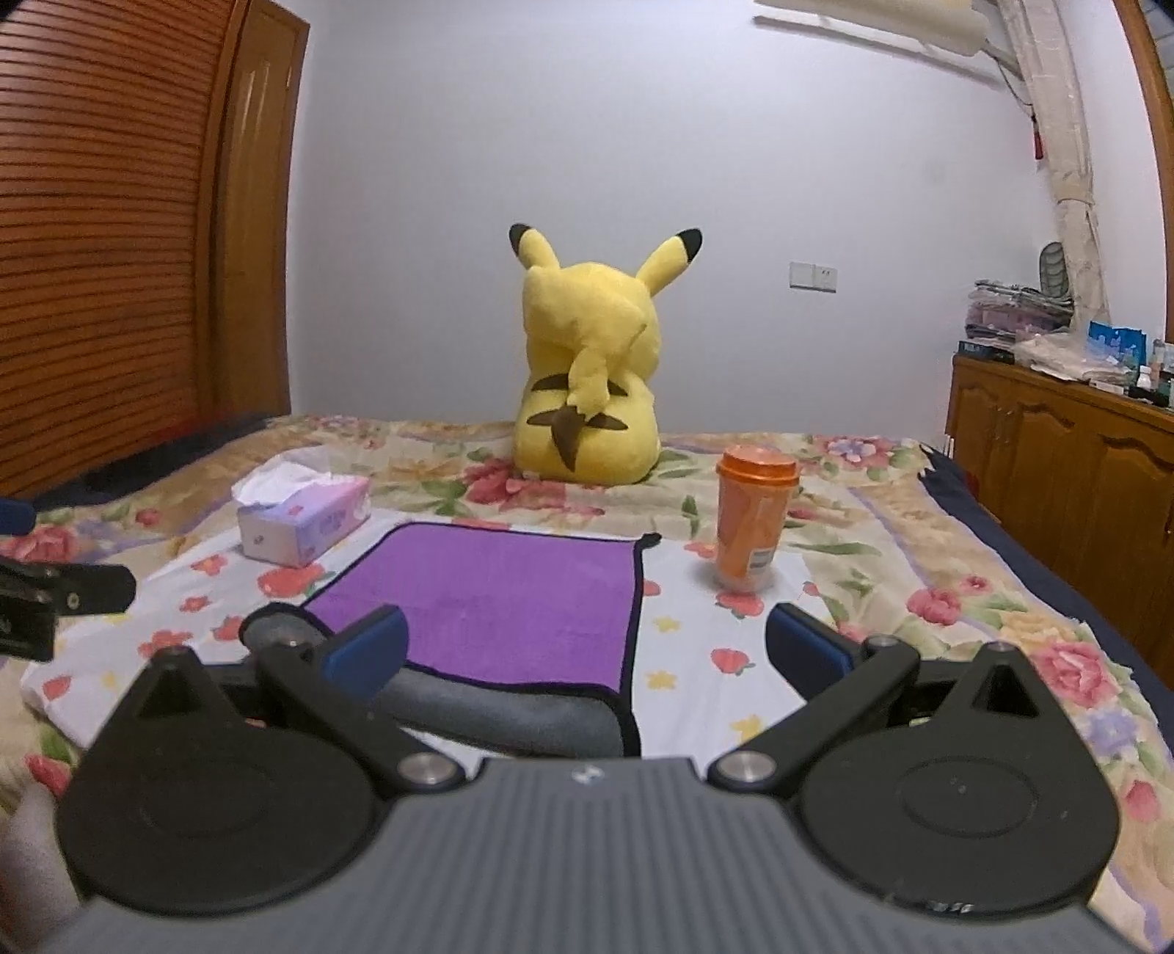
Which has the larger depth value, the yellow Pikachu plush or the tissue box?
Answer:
The yellow Pikachu plush
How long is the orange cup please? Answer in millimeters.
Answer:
140 mm
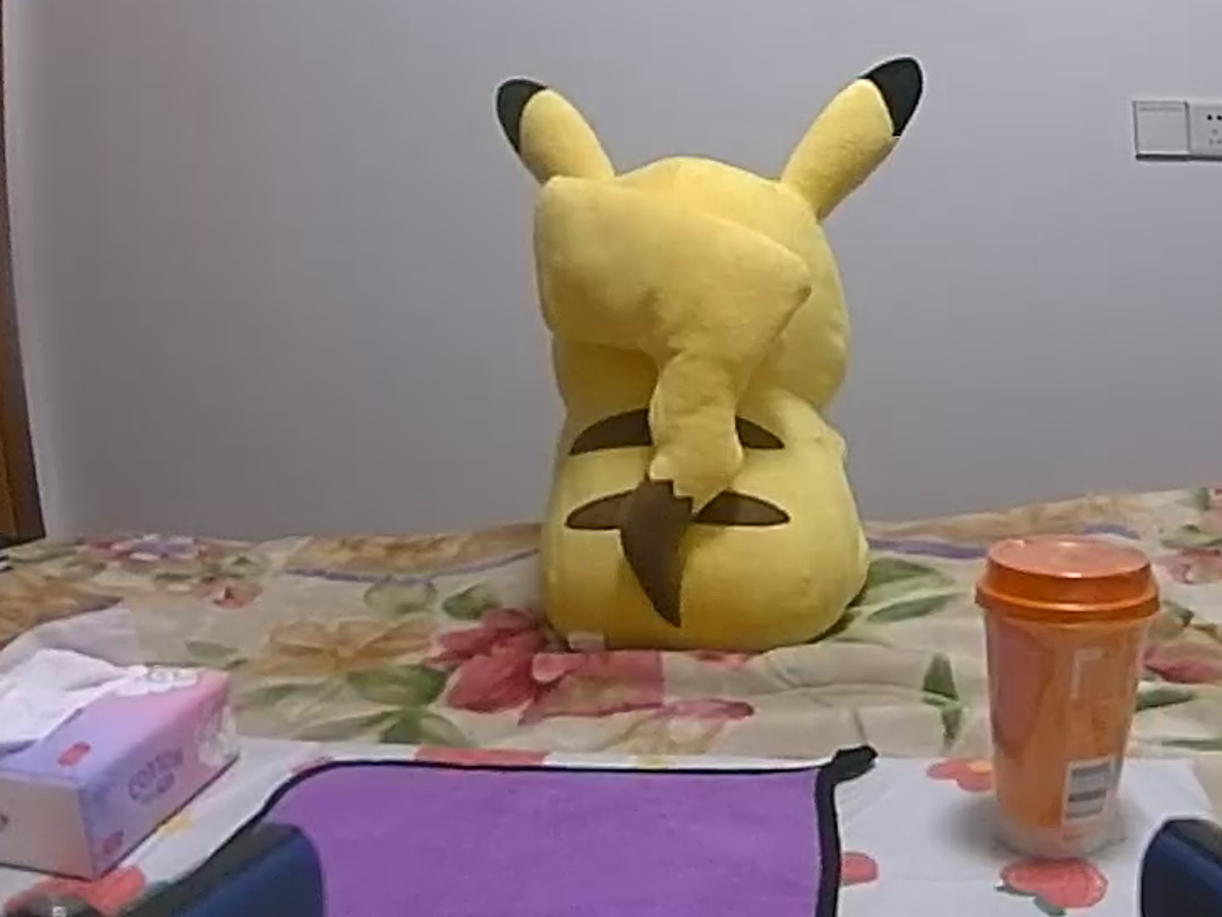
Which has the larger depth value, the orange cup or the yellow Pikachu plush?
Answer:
The yellow Pikachu plush
